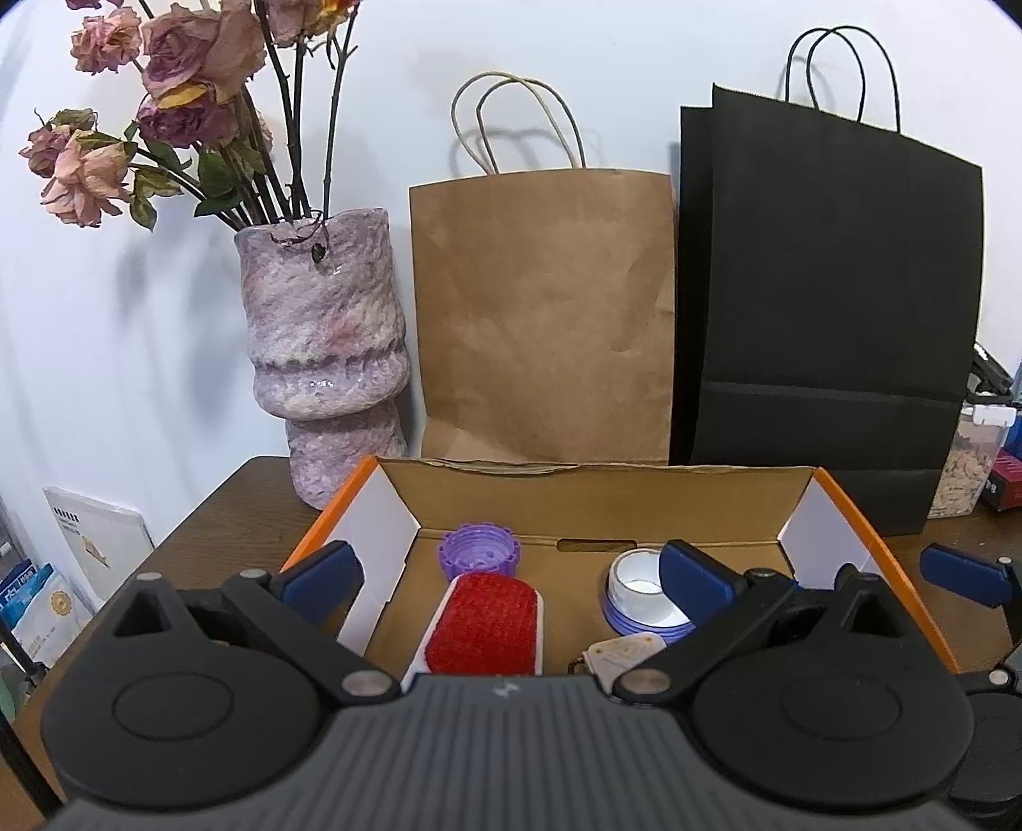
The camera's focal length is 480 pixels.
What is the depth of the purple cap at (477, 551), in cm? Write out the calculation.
Physical span: about 5.4 cm
Edges: (437, 555), (519, 547)
Span in pixels = sqrt((519 - 437)^2 + (555 - 547)^2) = 82 px
Depth = focal length * physical span / span in pixels = 480 * 5.4 / 82 = 31.6 cm
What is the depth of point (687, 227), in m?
0.30
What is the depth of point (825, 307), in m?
0.26
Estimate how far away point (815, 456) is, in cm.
29.9
